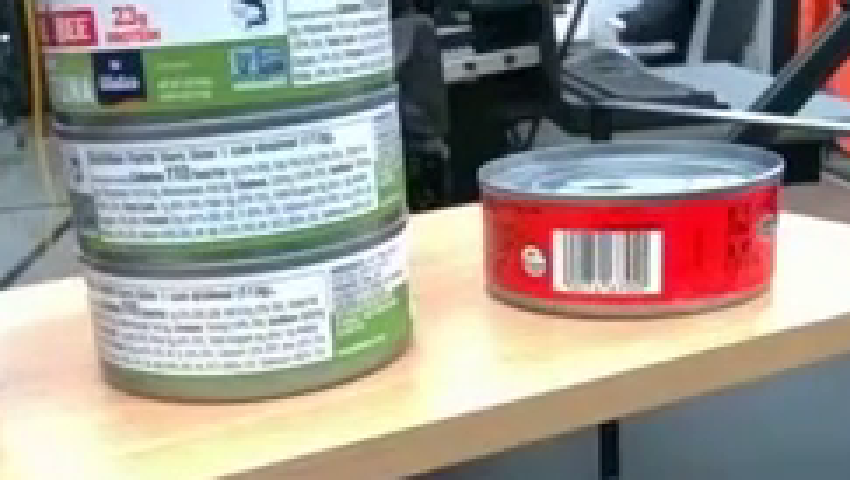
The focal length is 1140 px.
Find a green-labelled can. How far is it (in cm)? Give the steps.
Pixel: (215, 331)
Edges: (101, 340), (406, 298)
Size in the image = sqrt((406 - 101)^2 + (340 - 298)^2) = 308 px
True size ≈ 7.7 cm
Distance from the camera = focal length * true size / size in the image = 1140 * 7.7 / 308 = 28.5 cm
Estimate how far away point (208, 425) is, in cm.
26.1
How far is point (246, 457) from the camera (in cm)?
24.2
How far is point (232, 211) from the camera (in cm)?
25.5
